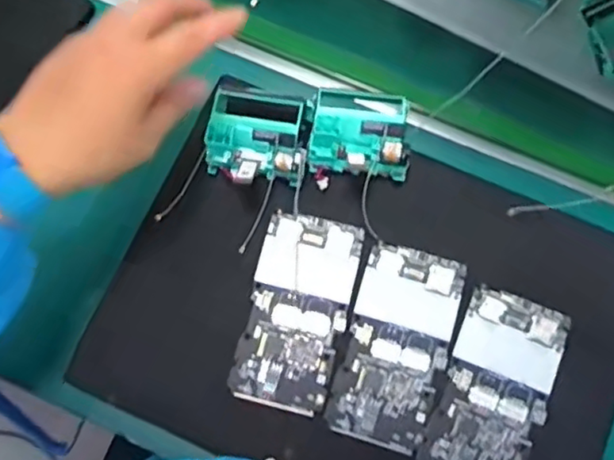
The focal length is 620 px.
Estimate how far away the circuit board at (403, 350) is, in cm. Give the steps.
Opposite edges: (424, 251), (369, 443)
Real span ~ 13.4 cm
Span in pixels = sqrt((424 - 369)**2 + (443 - 251)**2) = 200 px
Depth = focal length * real span / span in pixels = 620 * 13.4 / 200 = 41.5 cm
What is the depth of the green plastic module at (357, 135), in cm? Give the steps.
Opposite edges: (307, 149), (408, 149)
Real span ~ 7.1 cm
Span in pixels = 408 - 307 = 101 px
Depth = focal length * real span / span in pixels = 620 * 7.1 / 101 = 43.6 cm
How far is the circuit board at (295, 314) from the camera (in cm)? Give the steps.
Opposite edges: (319, 216), (270, 407)
Real span ~ 13.4 cm
Span in pixels = sqrt((319 - 270)**2 + (407 - 216)**2) = 197 px
Depth = focal length * real span / span in pixels = 620 * 13.4 / 197 = 42.2 cm
